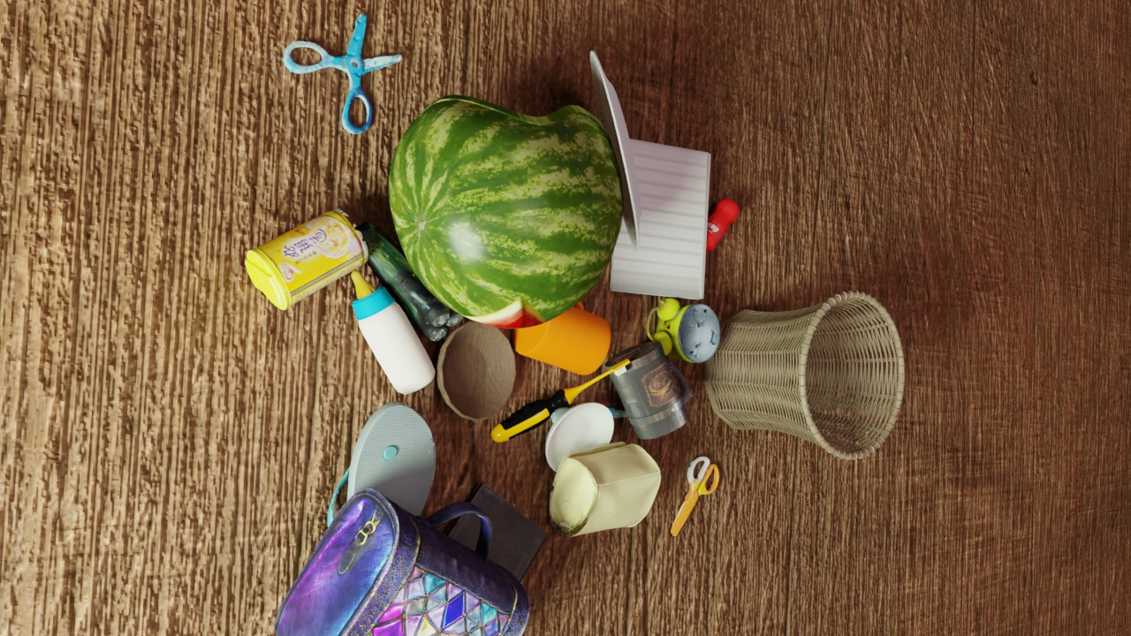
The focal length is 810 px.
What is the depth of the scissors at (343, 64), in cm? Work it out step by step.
Edge pixels: (289, 43), (369, 128)
Physical span parallel to the image plane ≈ 12.7 cm
Span in the image = √((369 - 289)² + (128 - 43)²) = 117 px
Depth = focal length × physical span / span in the image = 810 × 12.7 / 117 = 87.9 cm
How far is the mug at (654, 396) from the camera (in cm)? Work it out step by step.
Edge pixels: (632, 346), (670, 433)
Physical span parallel to the image plane ≈ 12.6 cm
Span in the image = √((670 - 632)² + (433 - 346)²) = 95 px
Depth = focal length × physical span / span in the image = 810 × 12.6 / 95 = 107.4 cm
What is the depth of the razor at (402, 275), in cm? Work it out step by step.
Edge pixels: (357, 228), (452, 329)
Physical span parallel to the image plane ≈ 15.3 cm
Span in the image = √((452 - 357)² + (329 - 228)²) = 139 px
Depth = focal length × physical span / span in the image = 810 × 15.3 / 139 = 89.2 cm
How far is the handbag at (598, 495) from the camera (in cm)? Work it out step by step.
Edge pixels: (551, 489), (659, 489)
Physical span parallel to the image plane ≈ 13.7 cm
Span in the image = 659 - 551 = 108 px
Depth = focal length × physical span / span in the image = 810 × 13.7 / 108 = 102.8 cm
